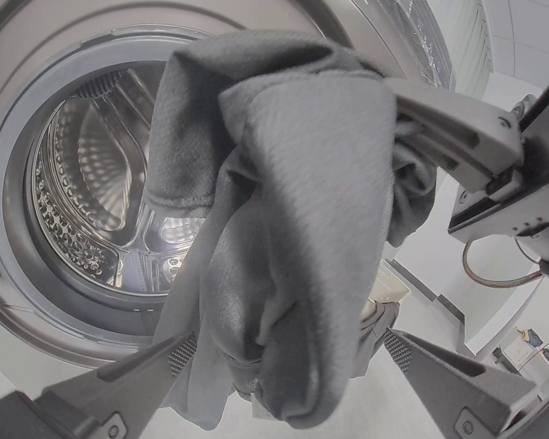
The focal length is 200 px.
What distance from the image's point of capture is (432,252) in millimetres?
1788

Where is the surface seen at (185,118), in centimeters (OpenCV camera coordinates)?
(-3.4, -3.9, 6.8)

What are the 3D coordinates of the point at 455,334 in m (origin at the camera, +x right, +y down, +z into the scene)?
(1.704, 1.061, 1.243)

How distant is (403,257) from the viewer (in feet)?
6.633

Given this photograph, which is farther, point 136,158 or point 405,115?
point 136,158

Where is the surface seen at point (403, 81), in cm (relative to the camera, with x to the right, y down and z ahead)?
(5.8, -6.5, 7.1)

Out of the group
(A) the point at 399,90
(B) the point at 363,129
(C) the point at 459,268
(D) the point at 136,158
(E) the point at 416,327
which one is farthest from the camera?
(C) the point at 459,268

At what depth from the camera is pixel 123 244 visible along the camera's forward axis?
41.6 centimetres

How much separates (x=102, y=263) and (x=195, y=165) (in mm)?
443

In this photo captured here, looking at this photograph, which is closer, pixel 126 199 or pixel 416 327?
pixel 126 199

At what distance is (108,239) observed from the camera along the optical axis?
0.379m

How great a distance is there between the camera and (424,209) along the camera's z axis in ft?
0.335

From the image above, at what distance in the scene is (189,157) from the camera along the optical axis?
8.0 centimetres

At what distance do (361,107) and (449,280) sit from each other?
8.423ft

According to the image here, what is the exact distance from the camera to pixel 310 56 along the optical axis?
52mm

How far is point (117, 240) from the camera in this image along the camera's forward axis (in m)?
0.401

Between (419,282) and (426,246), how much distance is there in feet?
1.406

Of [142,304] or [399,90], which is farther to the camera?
[142,304]

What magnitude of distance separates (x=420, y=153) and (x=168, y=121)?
0.378 ft

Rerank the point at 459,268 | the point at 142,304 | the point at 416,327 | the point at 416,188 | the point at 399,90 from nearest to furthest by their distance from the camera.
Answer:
the point at 399,90 < the point at 416,188 < the point at 142,304 < the point at 416,327 < the point at 459,268

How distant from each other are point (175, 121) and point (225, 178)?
3.0 centimetres

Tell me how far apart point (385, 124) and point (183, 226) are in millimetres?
504

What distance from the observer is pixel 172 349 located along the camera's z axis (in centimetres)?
7.3
